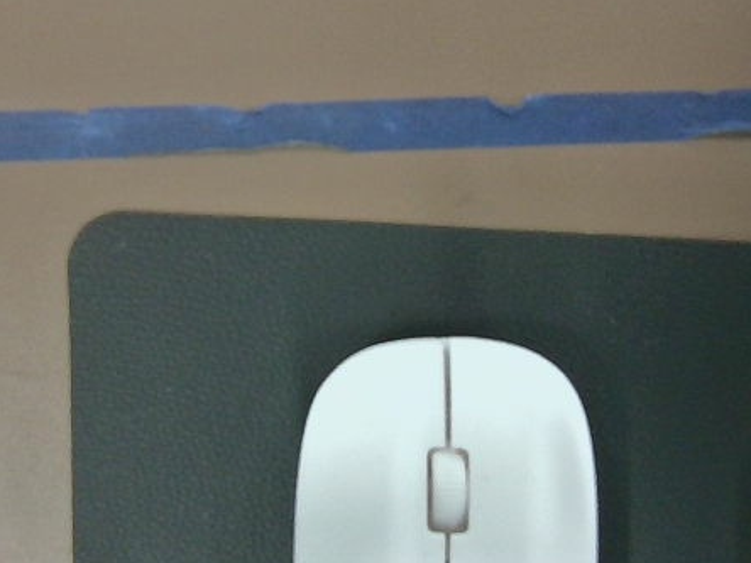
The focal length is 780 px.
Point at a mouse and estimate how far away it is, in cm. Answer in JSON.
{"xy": [444, 540], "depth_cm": 14.9}
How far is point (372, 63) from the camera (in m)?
0.16
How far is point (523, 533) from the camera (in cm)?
15.0
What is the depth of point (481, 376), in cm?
14.8
